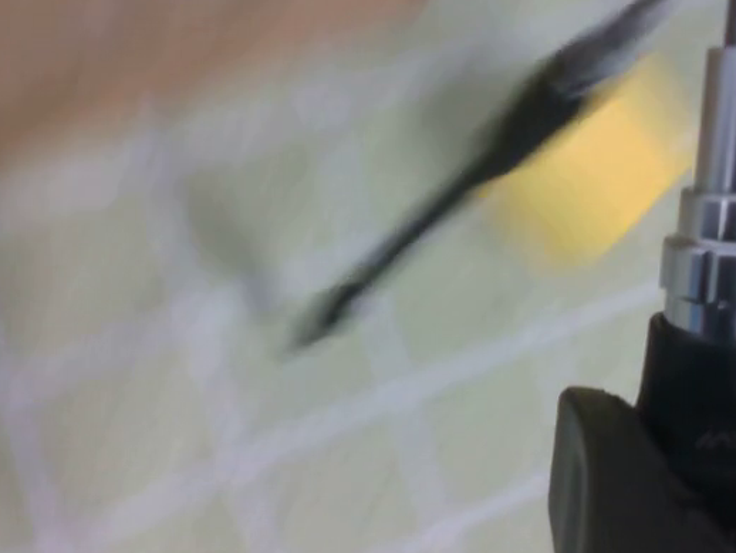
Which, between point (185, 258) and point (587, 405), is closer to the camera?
point (587, 405)

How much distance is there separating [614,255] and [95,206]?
15.7 centimetres

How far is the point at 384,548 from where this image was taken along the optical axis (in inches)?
9.84

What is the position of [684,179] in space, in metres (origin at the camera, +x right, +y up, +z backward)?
(0.101, 0.031, -0.277)

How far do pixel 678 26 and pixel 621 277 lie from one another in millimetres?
85

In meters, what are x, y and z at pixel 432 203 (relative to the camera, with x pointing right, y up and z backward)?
(0.019, 0.022, -0.259)

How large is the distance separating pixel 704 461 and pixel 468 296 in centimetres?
15.2

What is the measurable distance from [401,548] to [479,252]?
9.1cm

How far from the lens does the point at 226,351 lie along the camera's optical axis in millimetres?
241

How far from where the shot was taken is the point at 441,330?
258mm

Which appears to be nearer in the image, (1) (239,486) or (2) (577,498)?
(2) (577,498)

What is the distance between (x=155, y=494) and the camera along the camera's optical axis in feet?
0.771

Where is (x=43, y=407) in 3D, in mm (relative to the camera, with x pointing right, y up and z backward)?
(-86, -35, -229)

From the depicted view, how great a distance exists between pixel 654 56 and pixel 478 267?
9.3 centimetres

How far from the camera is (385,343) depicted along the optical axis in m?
0.253

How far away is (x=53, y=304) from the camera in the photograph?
23.0cm

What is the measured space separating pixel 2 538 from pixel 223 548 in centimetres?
5.7

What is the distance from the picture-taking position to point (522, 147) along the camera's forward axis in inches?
10.51

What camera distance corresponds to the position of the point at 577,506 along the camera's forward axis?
0.282 feet

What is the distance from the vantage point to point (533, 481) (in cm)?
26.4

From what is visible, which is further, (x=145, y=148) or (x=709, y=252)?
(x=145, y=148)
